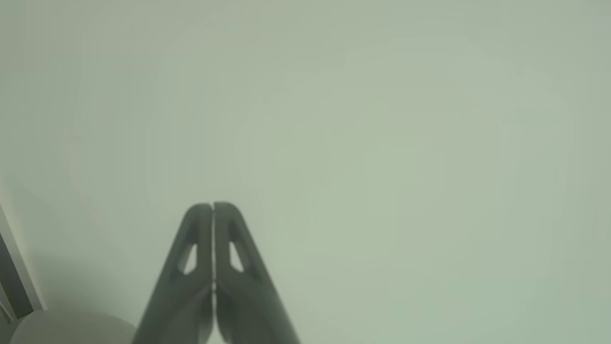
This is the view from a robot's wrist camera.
the surface at (x=422, y=215) z-depth ... 0.798 m.
measured depth of the surface at (x=594, y=219) ... 0.827 m.
camera range to the surface at (x=514, y=233) ... 0.832 m.
the surface at (x=390, y=78) distance from viewpoint ... 0.670 m.
distance camera to the surface at (x=233, y=44) ... 0.617 m.
the surface at (x=1, y=325) observed depth ... 0.779 m.
estimated 3D distance, the surface at (x=594, y=219) to the surface at (x=182, y=74) ... 0.736 m.
